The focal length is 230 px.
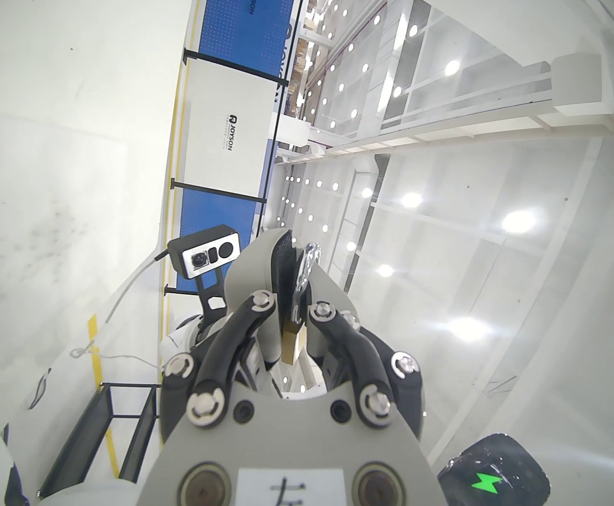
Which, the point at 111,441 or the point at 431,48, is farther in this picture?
the point at 431,48

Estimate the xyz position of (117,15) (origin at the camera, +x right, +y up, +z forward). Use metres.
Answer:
(-0.208, 0.273, 0.230)

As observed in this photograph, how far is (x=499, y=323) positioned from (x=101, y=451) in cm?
742.5

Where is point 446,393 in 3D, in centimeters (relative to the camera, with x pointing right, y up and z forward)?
(415.8, -393.7, 617.4)

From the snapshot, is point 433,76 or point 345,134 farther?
point 345,134

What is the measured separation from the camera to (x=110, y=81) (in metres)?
0.258

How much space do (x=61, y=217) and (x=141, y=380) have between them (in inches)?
140.96

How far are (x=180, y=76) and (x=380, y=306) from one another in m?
8.283

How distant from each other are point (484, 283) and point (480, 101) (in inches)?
182.82

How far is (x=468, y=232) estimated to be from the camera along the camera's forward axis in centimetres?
593.8

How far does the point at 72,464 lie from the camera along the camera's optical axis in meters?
1.242

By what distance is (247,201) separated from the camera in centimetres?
296.4

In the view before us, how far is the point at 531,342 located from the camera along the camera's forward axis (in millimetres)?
4640

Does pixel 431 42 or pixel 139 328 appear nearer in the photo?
pixel 139 328

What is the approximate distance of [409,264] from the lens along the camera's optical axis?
741.8cm

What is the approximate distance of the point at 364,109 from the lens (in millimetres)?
8883

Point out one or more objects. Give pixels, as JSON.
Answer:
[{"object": "shackle", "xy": [307, 260]}]

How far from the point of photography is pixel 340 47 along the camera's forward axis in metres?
10.344
